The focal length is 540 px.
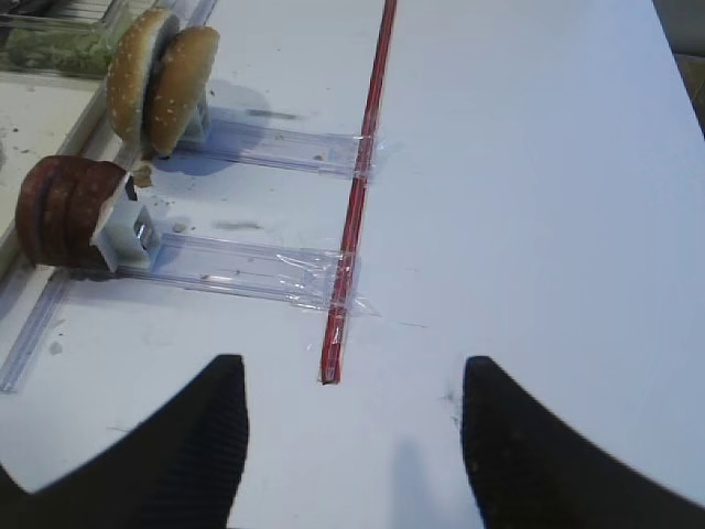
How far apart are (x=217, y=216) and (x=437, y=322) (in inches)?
6.29

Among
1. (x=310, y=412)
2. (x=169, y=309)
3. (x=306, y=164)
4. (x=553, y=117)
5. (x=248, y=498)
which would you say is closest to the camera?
(x=248, y=498)

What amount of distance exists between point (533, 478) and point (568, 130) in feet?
1.317

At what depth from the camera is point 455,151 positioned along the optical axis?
408 mm

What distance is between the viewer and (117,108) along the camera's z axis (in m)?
0.325

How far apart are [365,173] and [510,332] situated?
5.94 inches

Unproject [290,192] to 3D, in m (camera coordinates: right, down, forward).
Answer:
(-0.046, -0.039, 0.375)

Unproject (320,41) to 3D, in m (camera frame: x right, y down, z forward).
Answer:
(-0.031, -0.183, 0.478)

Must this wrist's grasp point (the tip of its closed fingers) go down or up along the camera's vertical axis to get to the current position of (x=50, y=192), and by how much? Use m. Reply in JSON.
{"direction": "up", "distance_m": 0.062}

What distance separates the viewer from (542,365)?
310mm

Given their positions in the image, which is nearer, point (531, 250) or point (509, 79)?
point (531, 250)

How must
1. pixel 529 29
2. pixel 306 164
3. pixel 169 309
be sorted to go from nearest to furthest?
1. pixel 169 309
2. pixel 306 164
3. pixel 529 29

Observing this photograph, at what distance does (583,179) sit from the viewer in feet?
1.309

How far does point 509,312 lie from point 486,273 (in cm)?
3.0

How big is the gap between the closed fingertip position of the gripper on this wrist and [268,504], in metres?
0.172

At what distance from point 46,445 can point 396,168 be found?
272 millimetres

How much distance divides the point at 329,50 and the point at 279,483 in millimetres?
354

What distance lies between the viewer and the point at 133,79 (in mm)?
313

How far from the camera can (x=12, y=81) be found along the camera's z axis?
41.8 cm

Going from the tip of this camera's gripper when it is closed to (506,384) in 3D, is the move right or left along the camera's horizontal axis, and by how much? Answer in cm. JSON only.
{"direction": "right", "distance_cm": 2.8}

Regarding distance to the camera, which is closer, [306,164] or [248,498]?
[248,498]

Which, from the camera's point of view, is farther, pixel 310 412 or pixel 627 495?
pixel 310 412

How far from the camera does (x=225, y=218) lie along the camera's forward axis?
35.8 centimetres

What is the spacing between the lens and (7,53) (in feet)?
1.389

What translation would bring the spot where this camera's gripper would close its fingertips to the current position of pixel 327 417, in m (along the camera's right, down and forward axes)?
(-0.015, 0.057, 0.166)

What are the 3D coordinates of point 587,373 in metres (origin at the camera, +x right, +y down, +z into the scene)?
(0.133, 0.071, 0.309)

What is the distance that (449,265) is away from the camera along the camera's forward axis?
34.7 cm
